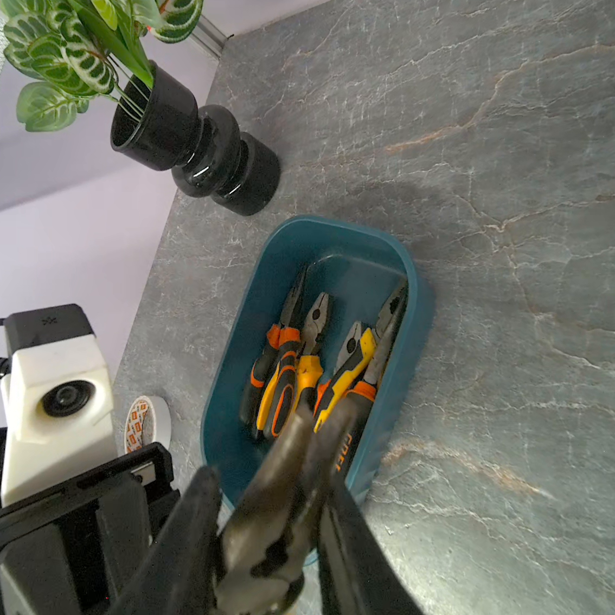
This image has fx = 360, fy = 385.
[request] How far am I from the storage box at (418, 318), measured at the fingertips?
A. 312 millimeters
B. 121 millimeters
C. 75 millimeters
D. 194 millimeters
[reply] D.
